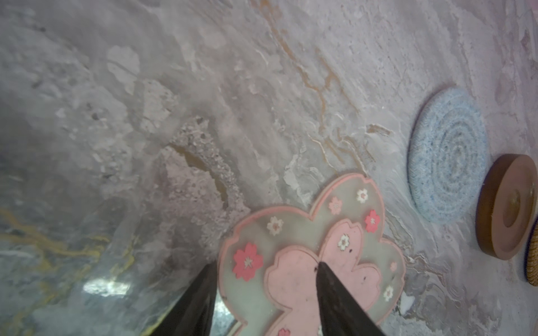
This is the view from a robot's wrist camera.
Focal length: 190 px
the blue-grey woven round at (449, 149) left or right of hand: right
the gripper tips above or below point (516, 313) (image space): above
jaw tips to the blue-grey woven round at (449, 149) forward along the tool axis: 0.082 m
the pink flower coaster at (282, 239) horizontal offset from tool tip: right 0.010 m
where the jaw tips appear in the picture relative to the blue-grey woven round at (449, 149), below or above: below
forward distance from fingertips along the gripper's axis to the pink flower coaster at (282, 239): 0.019 m
